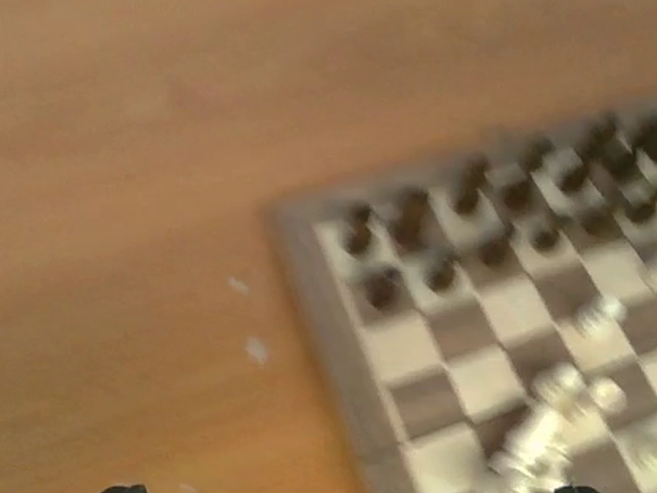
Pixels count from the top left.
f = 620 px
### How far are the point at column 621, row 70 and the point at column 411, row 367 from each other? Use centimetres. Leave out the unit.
27

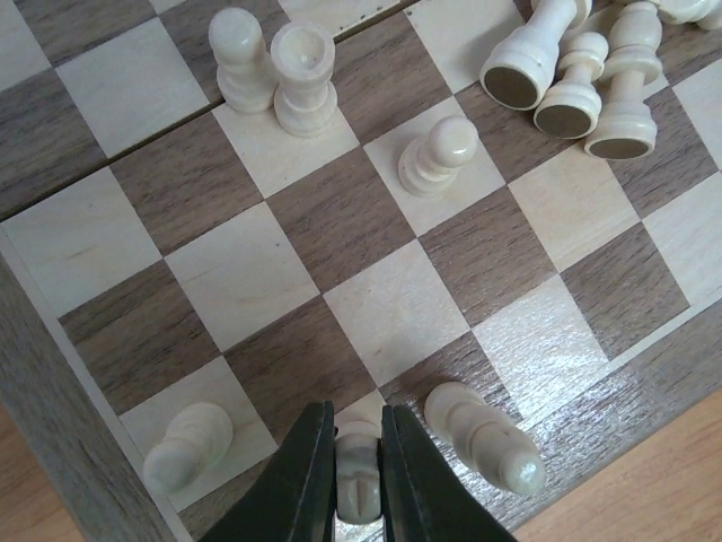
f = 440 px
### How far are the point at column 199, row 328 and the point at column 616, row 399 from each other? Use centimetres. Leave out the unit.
12

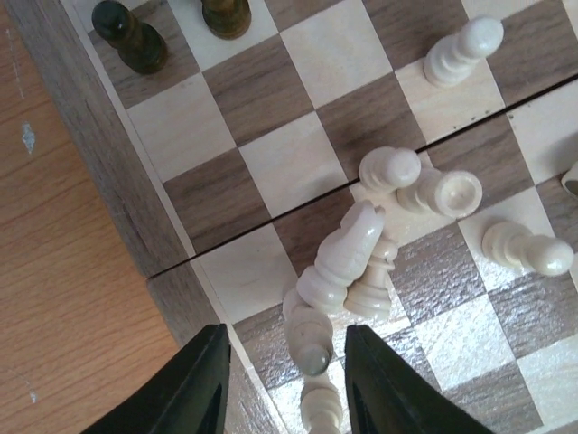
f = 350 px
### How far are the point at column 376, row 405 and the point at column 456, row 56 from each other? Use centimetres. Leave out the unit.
10

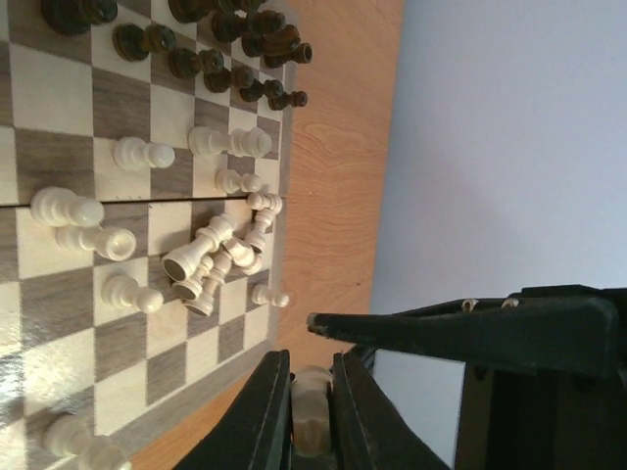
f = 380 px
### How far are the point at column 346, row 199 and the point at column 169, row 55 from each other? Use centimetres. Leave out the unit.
34

